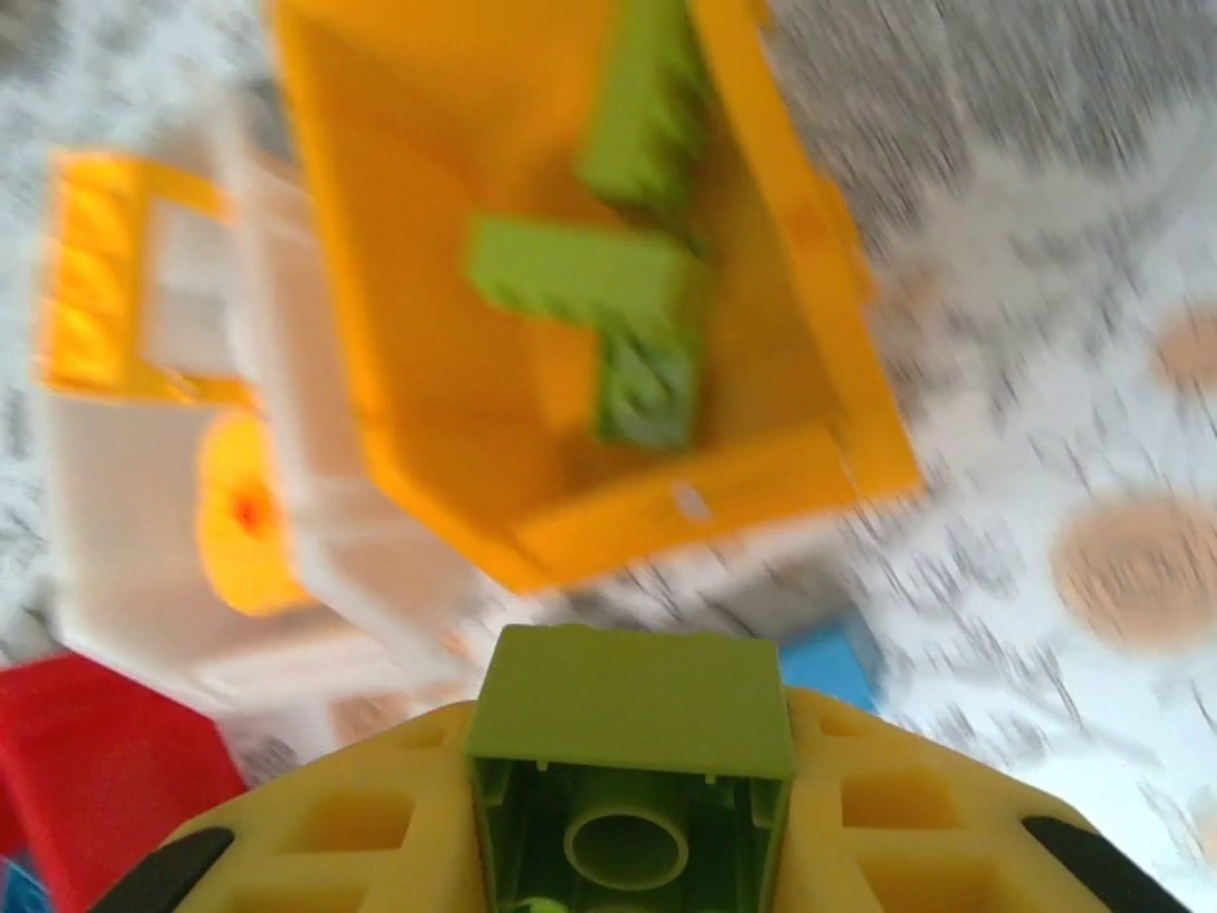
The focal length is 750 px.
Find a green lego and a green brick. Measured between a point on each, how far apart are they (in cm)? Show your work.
Green lego: at (632, 756), depth: about 6.7 cm
Green brick: at (615, 280), depth: about 18.8 cm
Difference in the image plane: about 7.1 cm
Depth difference = 18.8 - 6.7 = 12.1 cm
Straight-line distance = sqrt(difference in the image plane^2 + depth difference^2) = sqrt(7.1^2 + 12.1^2) = 14.0 cm
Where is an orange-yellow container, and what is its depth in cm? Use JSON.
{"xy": [438, 113], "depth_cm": 23.7}
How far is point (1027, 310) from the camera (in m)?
0.19
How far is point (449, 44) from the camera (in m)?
0.22
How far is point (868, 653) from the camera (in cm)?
19.6
